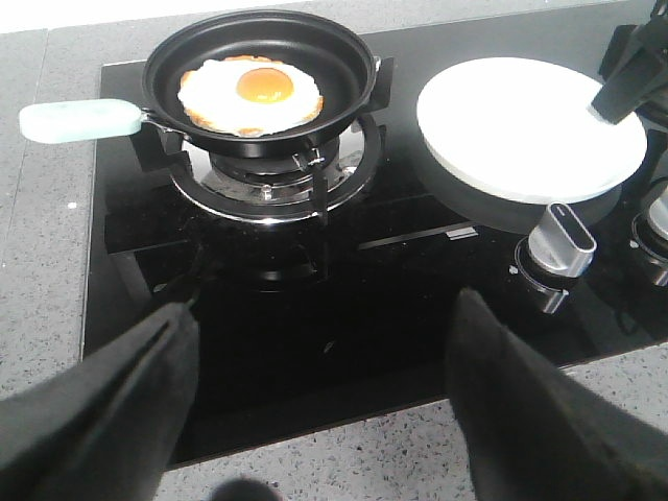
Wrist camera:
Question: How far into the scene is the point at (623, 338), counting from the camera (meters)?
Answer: Roughly 0.321 m from the viewpoint.

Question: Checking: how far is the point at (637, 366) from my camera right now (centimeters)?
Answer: Close to 31.0 cm.

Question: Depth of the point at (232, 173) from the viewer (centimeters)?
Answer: 39.6 cm.

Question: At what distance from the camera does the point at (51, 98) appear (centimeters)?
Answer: 49.4 cm, roughly.

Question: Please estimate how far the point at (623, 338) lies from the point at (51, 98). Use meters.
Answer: Around 0.520 m.

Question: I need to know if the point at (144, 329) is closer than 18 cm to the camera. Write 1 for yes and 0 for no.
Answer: 1

